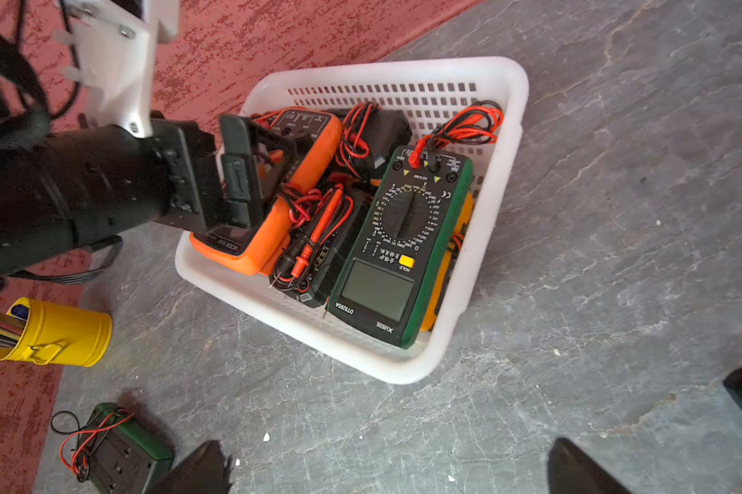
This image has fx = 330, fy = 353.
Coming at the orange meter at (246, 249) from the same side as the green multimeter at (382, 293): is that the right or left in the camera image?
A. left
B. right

B

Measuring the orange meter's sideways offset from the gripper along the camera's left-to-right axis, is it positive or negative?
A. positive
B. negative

B

